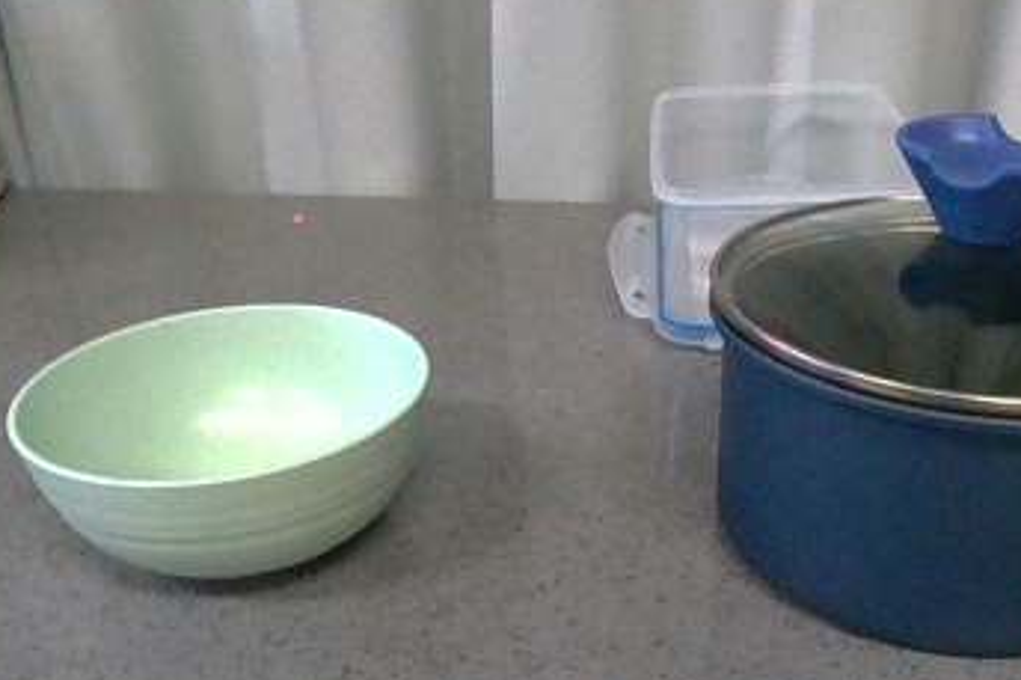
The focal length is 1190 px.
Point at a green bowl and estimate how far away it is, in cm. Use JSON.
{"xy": [218, 435], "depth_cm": 43.3}
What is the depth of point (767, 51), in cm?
68.9
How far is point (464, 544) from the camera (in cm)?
40.0
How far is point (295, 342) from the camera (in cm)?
43.6
